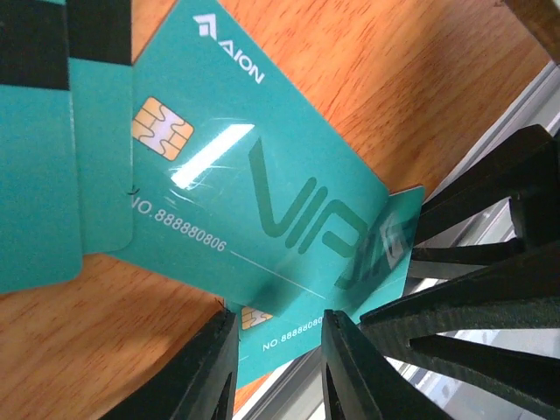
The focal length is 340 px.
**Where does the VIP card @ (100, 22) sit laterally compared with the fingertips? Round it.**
left 3 cm

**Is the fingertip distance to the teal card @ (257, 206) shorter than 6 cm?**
yes

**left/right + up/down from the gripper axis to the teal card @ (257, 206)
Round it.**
left 1 cm / up 3 cm

